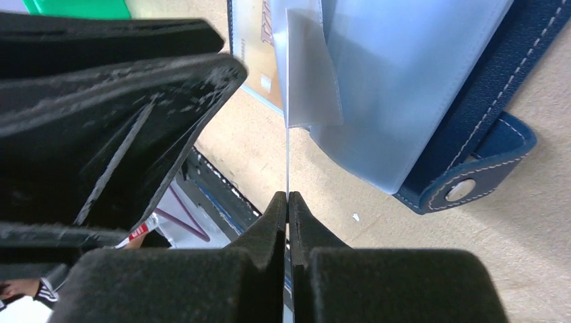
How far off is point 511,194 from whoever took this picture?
4.5 in
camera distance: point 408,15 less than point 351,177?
yes
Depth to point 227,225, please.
14.9 in
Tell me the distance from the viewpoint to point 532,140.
3.6 in
